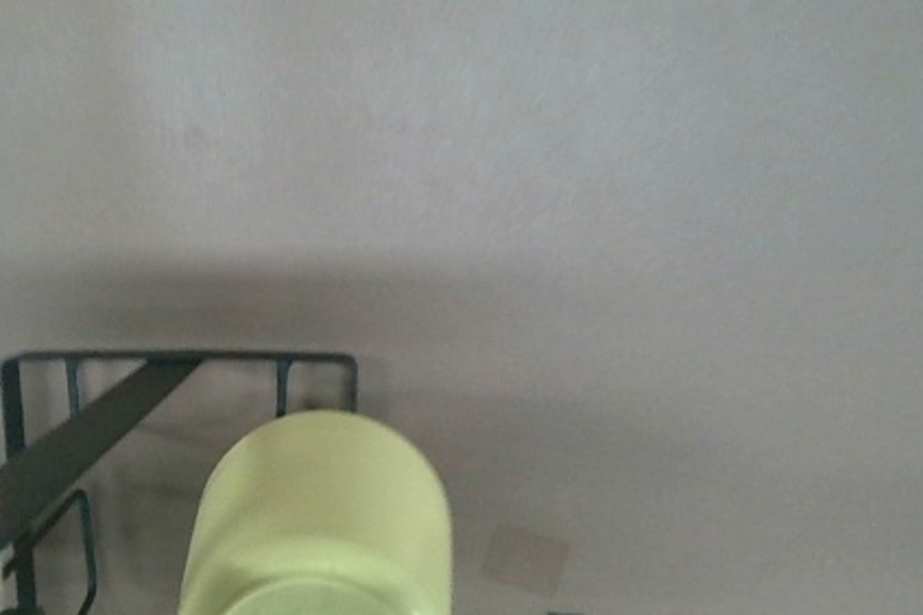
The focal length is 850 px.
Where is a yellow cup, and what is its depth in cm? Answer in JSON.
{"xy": [313, 603], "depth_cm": 16.3}
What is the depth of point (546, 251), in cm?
30.4
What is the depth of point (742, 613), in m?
0.32
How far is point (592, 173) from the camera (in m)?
0.30
